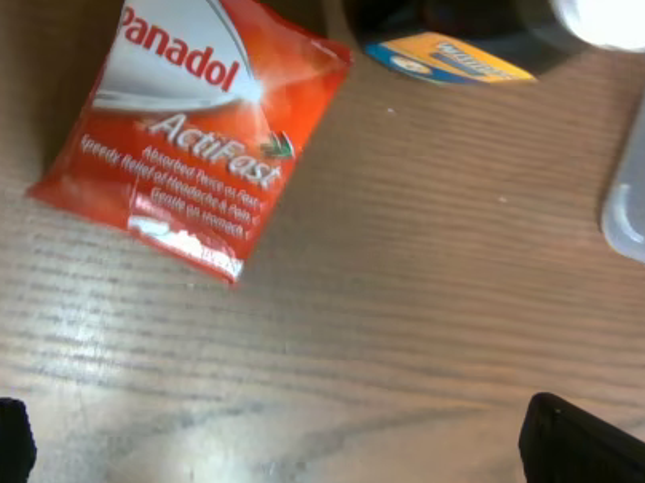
(1) Report fingertip-to-white cap at (x=637, y=0) range.
Solution: Something like 103 millimeters.
